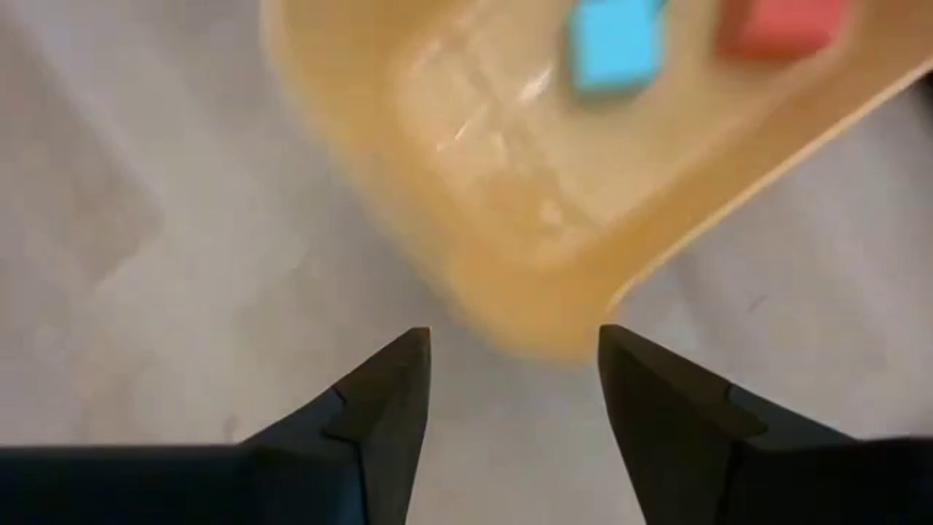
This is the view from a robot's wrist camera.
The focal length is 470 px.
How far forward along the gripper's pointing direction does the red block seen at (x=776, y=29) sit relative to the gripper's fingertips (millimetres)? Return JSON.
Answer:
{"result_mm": 89}
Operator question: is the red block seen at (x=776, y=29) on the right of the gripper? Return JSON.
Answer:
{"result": true}
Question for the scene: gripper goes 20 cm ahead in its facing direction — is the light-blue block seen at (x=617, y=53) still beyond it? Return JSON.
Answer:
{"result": false}
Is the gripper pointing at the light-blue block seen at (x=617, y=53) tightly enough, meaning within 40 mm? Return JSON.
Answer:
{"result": false}
